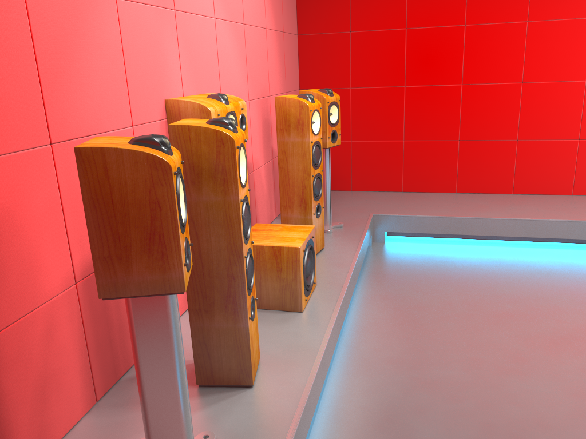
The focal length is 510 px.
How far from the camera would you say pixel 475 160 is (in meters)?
4.70

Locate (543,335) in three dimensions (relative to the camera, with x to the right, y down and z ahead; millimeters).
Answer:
(1371, 635, 2780)

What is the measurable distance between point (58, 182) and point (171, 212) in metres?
0.64

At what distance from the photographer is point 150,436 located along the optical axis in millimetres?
1567

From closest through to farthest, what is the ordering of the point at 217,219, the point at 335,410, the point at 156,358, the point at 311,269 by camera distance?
the point at 156,358, the point at 217,219, the point at 335,410, the point at 311,269

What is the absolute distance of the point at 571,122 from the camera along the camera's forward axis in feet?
14.5

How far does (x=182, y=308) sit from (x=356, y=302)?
1.16m

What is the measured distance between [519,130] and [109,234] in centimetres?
417

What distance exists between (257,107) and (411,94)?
1.70 metres

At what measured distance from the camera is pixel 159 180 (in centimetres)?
127

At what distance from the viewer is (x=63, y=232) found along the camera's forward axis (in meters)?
1.75

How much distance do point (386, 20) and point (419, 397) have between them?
3.43 m

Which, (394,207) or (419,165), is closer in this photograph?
(394,207)

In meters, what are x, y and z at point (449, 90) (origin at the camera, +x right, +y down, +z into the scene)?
(1.41, -1.17, 4.58)

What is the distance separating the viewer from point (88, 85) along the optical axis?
1.85 m

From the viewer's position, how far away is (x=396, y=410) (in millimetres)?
2231

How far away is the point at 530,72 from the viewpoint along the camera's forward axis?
14.4ft

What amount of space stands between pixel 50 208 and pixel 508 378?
2.12 metres

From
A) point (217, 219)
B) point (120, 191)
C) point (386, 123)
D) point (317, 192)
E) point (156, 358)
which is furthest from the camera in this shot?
point (386, 123)

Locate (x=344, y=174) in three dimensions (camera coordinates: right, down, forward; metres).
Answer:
(0.51, -0.45, 5.04)

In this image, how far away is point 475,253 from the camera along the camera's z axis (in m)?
3.99

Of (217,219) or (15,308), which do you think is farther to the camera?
(217,219)
